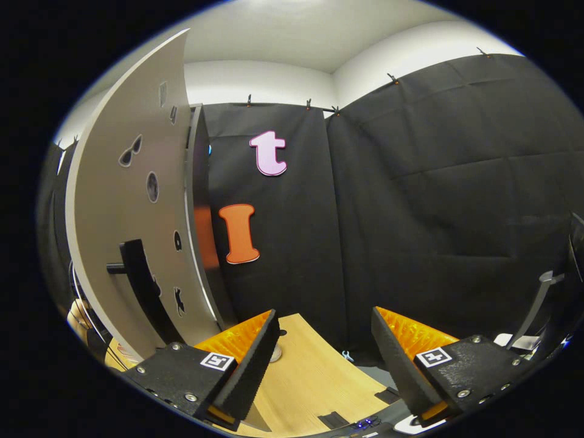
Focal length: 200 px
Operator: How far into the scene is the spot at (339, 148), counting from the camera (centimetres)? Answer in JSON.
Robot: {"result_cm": 49.9}
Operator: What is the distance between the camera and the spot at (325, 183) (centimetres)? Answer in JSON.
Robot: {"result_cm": 50.9}
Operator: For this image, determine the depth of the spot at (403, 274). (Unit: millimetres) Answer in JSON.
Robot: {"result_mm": 346}
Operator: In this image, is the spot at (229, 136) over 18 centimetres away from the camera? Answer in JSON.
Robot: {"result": true}
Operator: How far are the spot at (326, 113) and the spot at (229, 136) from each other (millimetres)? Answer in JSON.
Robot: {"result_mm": 326}
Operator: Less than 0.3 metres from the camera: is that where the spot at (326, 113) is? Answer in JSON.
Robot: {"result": false}
